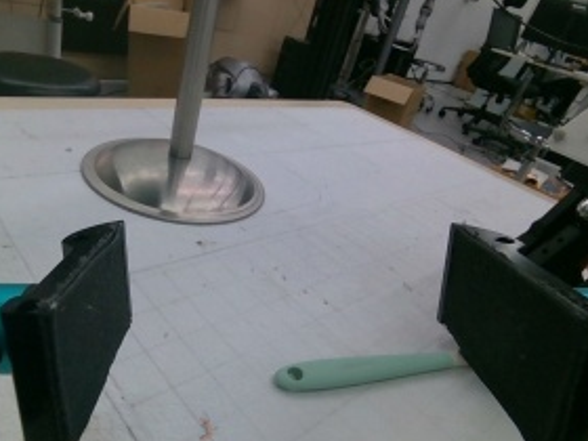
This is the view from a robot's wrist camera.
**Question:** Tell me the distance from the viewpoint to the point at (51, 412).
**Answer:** ~0.062 m

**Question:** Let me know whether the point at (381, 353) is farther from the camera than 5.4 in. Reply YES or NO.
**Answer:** YES

